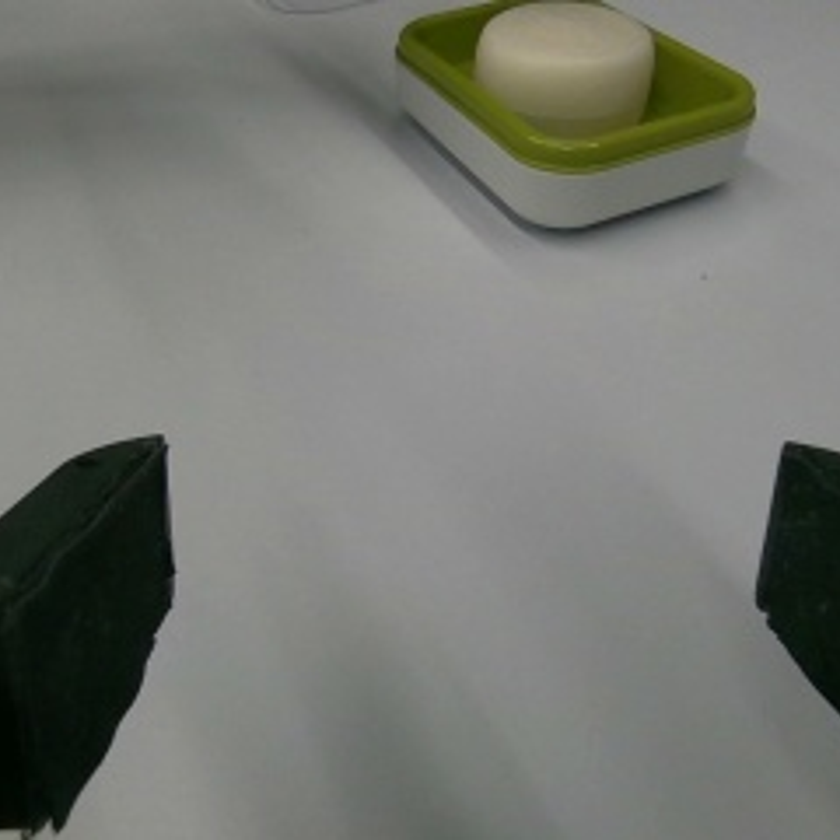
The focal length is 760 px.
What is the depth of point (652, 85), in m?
0.297
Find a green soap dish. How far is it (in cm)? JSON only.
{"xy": [568, 183], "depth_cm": 24.8}
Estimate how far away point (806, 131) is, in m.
0.306
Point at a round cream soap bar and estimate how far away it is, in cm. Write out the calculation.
Pixel: (565, 54)
Edge pixels: (477, 68), (652, 68)
Size in the image = 652 − 477 = 175 px
True size ≈ 6.2 cm
Distance = focal length × true size / size in the image = 760 × 6.2 / 175 = 26.9 cm
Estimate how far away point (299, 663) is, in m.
0.165
